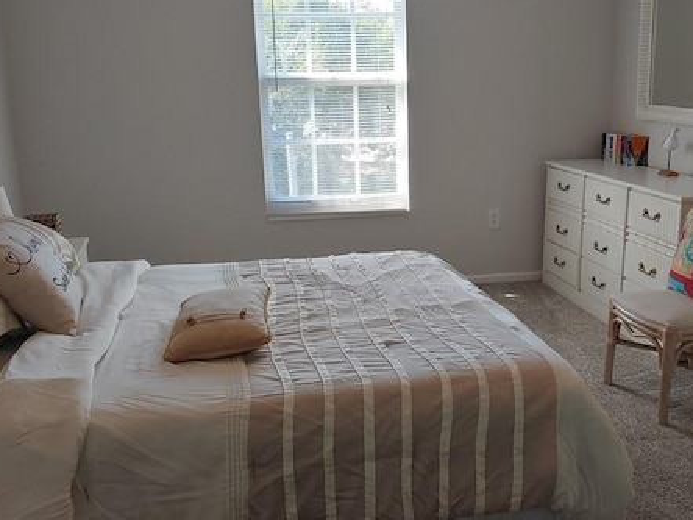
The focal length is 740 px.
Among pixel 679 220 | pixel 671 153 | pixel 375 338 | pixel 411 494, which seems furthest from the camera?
pixel 671 153

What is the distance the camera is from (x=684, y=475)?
8.05 feet

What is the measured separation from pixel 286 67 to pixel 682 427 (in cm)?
282

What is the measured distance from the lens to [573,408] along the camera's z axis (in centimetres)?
189

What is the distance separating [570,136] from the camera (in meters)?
4.60

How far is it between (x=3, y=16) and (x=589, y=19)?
11.0 feet

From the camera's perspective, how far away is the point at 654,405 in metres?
2.96

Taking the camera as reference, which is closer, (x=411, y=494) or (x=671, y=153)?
(x=411, y=494)

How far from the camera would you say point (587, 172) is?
13.3 feet

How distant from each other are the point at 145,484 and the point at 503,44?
353cm

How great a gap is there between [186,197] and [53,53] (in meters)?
1.04

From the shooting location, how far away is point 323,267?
2.96 meters

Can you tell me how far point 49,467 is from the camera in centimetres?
168

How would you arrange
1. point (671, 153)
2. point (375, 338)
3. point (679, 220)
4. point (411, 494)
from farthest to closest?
point (671, 153), point (679, 220), point (375, 338), point (411, 494)

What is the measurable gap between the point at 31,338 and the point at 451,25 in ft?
10.2

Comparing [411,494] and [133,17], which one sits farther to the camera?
[133,17]

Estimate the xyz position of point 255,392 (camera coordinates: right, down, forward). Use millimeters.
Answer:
(-224, 327, 1849)

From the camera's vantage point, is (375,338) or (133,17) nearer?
(375,338)

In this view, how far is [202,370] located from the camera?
199 cm

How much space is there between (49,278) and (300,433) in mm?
940

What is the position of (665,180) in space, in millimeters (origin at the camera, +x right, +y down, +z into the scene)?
(1621, -404, 3665)

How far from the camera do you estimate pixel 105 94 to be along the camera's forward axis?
4.18 m

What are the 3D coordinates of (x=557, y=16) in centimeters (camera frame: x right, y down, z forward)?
(129, -148, 441)
